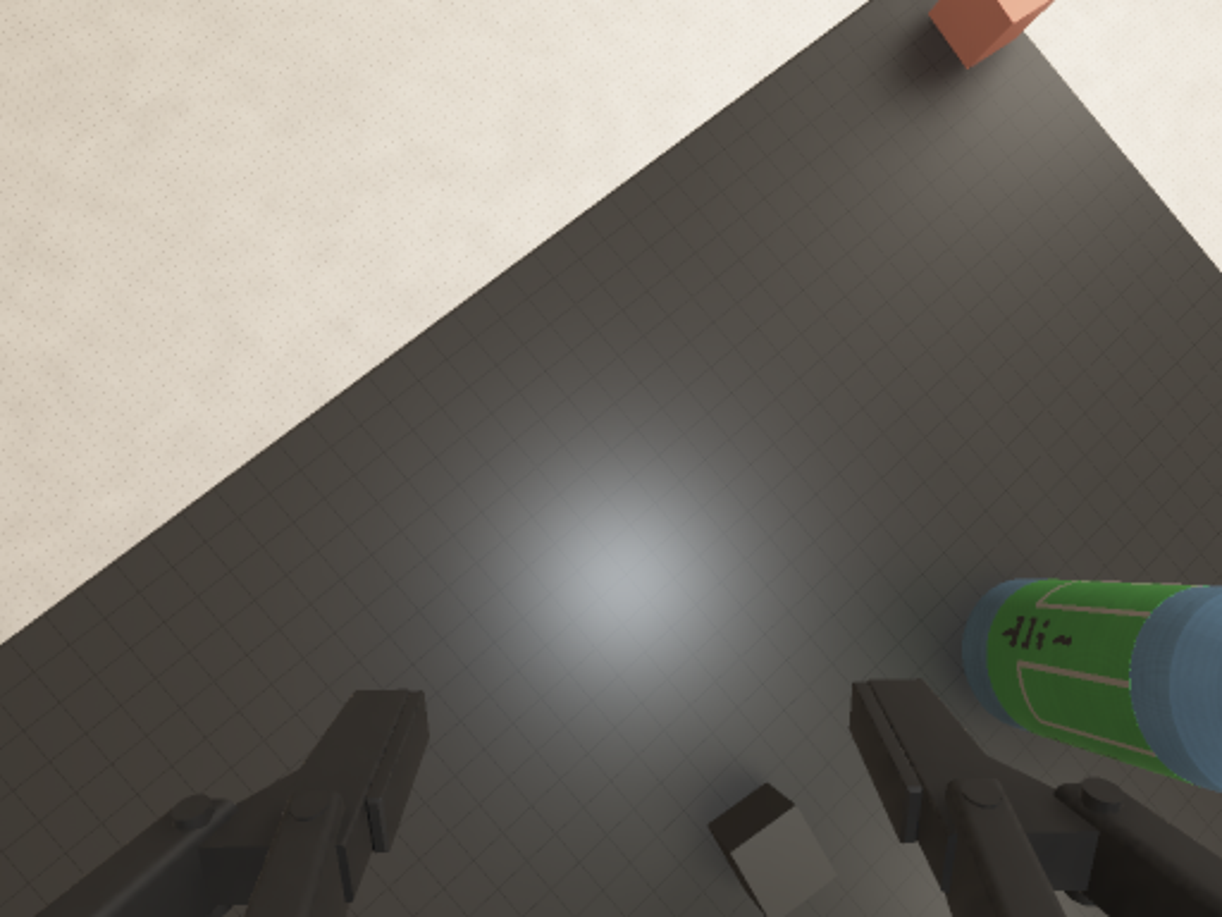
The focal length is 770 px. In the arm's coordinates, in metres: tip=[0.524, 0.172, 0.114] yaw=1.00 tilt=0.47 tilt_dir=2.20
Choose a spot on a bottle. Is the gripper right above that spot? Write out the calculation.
Bottle: pixel (1106, 669)
Spot straight below the gripper: (552, 626)
Offset right in the picture ≈ 0.161 m
Offset up in the picture ≈ -0.013 m
Picture right, in the arm's axes = (cos(yaw), sin(yaw)) = (cos(1.00), sin(1.00)) = (0.540, 0.841)
Picture up, in the arm's axes = (-sin(yaw), cos(yaw)) = (-0.841, 0.540)
Move = offset right * picture right + offset up * picture up = 0.161 * (0.540, 0.841) + (-0.013) * (-0.841, 0.540) = (0.098, 0.128) m
New position = tip + move = (0.524, 0.172) + (0.098, 0.128) = (0.622, 0.300) m
Length of the move = sqrt(0.098^2 + 0.128^2) = 0.161 m
Lined up (within 0.02 m)? 0.161 >= 0.02, so no
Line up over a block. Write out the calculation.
Block: pixel (772, 851)
Spot straight below the gripper: (552, 626)
Offset right in the picture ≈ 0.068 m
Offset up in the picture ≈ -0.073 m
Picture right, in the arm's axes = (cos(yaw), sin(yaw)) = (cos(1.00), sin(1.00)) = (0.540, 0.841)
Picture up, in the arm's axes = (-sin(yaw), cos(yaw)) = (-0.841, 0.540)
Move = offset right * picture right + offset up * picture up = 0.068 * (0.540, 0.841) + (-0.073) * (-0.841, 0.540) = (0.098, 0.018) m
New position = tip + move = (0.524, 0.172) + (0.098, 0.018) = (0.622, 0.190) m
Length of the move = sqrt(0.098^2 + 0.018^2) = 0.100 m
Lined up before the move (within 0.02 m)? 0.100 >= 0.02, so no
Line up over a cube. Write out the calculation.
Cube: pixel (984, 25)
Spot straight below the gripper: (552, 626)
Offset right in the picture ≈ 0.181 m
Offset up in the picture ≈ 0.237 m
Picture right, in the arm's axes = (cos(yaw), sin(yaw)) = (cos(1.00), sin(1.00)) = (0.540, 0.841)
Picture up, in the arm's axes = (-sin(yaw), cos(yaw)) = (-0.841, 0.540)
Move = offset right * picture right + offset up * picture up = 0.181 * (0.540, 0.841) + 0.237 * (-0.841, 0.540) = (-0.102, 0.280) m
New position = tip + move = (0.524, 0.172) + (-0.102, 0.280) = (0.422, 0.452) m
Length of the move = sqrt((-0.102)^2 + 0.280^2) = 0.298 m
Lined up before the move (within 0.02 m)? 0.298 >= 0.02, so no
